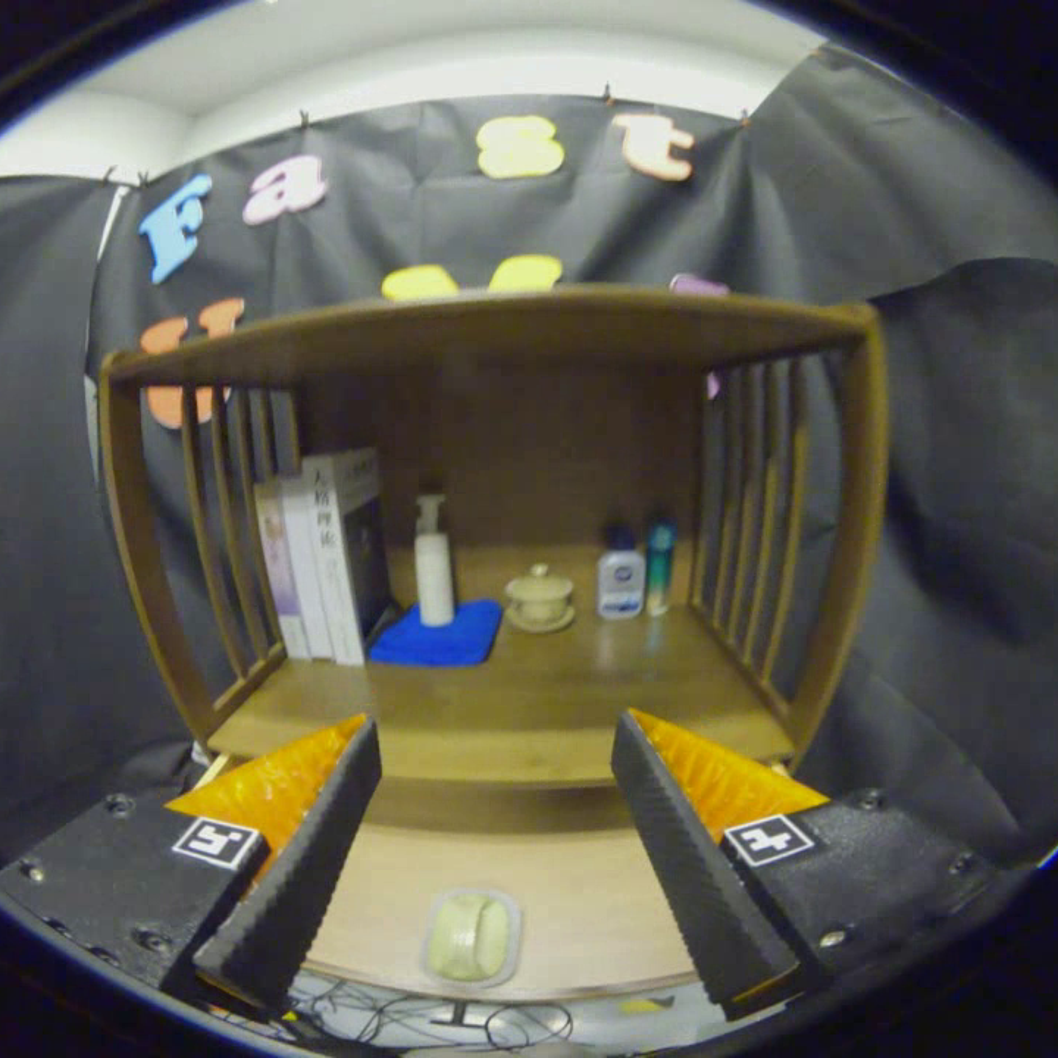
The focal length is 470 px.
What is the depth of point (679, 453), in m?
0.575
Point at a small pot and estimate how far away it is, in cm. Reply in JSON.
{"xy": [538, 592], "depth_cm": 56.7}
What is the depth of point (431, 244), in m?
0.766
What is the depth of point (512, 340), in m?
0.352
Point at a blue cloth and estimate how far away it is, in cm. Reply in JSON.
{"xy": [440, 648], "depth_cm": 51.9}
